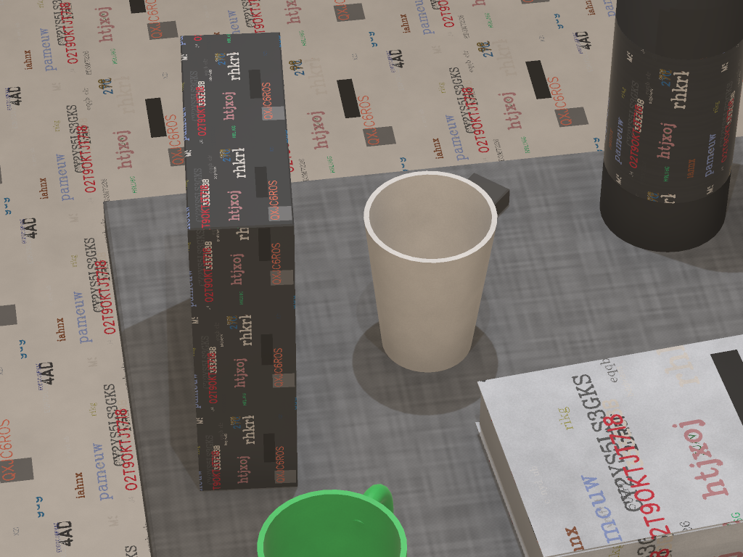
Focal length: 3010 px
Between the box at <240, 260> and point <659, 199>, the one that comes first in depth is the box at <240, 260>.
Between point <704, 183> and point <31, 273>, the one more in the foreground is point <704, 183>.
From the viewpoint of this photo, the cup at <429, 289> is 1.66 meters away.
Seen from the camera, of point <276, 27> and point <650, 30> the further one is point <276, 27>.
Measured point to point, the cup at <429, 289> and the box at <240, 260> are 0.16 meters apart.
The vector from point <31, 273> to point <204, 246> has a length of 1.18 meters.
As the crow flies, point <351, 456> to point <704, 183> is 0.27 meters.
